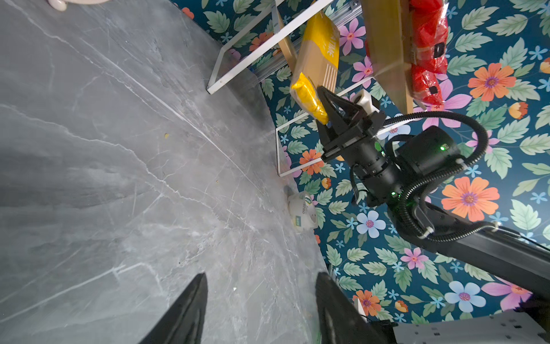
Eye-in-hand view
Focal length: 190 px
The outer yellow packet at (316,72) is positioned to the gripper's right.
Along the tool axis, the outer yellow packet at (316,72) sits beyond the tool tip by 28.3 cm.
